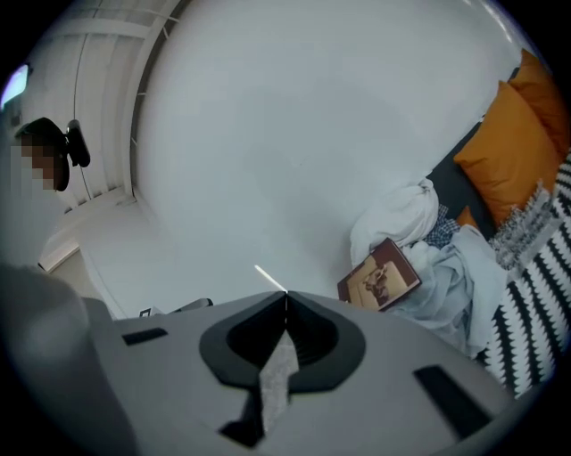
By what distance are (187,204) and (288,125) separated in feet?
2.938

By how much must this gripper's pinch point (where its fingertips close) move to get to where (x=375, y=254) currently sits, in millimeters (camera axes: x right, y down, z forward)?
(254, 25, 220)

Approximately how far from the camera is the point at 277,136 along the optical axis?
456 mm

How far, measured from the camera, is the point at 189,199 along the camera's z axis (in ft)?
2.743

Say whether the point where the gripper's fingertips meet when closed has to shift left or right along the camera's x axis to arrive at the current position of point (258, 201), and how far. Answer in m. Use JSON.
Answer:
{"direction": "left", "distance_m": 0.122}

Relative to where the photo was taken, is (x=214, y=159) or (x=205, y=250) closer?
(x=214, y=159)

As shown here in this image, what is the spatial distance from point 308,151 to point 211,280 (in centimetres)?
131.4

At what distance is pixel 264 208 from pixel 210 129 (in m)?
0.495

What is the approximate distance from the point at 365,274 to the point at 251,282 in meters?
0.896

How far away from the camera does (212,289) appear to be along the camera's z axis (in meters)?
1.156

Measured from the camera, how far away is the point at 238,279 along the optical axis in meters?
1.055

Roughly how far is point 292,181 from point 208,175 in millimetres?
495

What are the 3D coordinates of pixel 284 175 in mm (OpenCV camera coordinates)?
(-5, -206, 521)

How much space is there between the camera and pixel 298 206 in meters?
0.563

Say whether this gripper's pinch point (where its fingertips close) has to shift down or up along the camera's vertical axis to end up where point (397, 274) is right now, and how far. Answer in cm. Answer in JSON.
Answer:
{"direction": "down", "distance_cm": 5.4}

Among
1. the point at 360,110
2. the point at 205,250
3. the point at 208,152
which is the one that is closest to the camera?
the point at 360,110

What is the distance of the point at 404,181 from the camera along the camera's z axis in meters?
0.360

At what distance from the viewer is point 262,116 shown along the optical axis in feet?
1.423

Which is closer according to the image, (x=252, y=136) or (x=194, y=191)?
(x=252, y=136)

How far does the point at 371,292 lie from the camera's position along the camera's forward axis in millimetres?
276

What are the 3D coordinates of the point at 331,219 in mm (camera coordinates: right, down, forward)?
(189, -27, 534)

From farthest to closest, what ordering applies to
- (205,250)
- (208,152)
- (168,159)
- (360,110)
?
(205,250) > (168,159) > (208,152) > (360,110)

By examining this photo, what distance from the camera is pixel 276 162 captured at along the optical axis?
50.8cm

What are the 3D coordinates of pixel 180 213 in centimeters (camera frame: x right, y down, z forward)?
(-89.6, -11.0, 97.9)

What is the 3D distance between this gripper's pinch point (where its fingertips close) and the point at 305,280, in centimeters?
71.9

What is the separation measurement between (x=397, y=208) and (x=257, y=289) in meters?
1.047

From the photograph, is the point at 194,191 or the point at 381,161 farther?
the point at 194,191
